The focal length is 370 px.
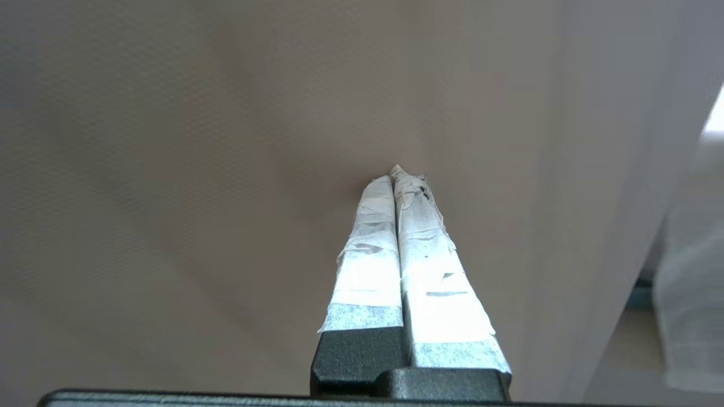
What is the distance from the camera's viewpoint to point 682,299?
1.174 ft

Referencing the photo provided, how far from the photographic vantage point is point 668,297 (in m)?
0.363

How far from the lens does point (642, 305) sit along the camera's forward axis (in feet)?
1.269

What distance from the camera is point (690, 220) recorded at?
31.1 cm

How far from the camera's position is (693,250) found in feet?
1.076

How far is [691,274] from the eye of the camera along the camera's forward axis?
13.53 inches

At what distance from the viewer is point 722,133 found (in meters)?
0.268

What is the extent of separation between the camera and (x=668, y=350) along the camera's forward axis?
0.361 meters

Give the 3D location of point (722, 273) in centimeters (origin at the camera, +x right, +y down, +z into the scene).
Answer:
(33.4, 6.3, 33.2)

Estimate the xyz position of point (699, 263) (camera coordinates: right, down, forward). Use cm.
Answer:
(31.6, 5.4, 33.5)

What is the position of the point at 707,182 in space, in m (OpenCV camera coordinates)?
(0.280, -0.019, 0.290)

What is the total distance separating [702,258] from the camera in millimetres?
331
